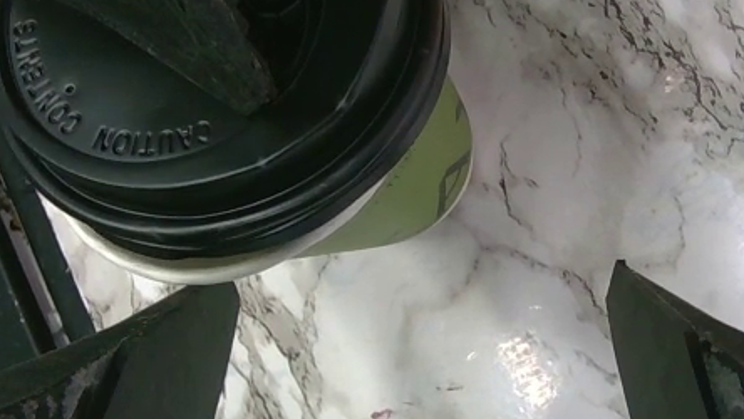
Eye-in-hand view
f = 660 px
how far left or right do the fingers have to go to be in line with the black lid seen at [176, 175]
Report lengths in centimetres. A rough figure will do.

Best guess: 4 cm to the left.

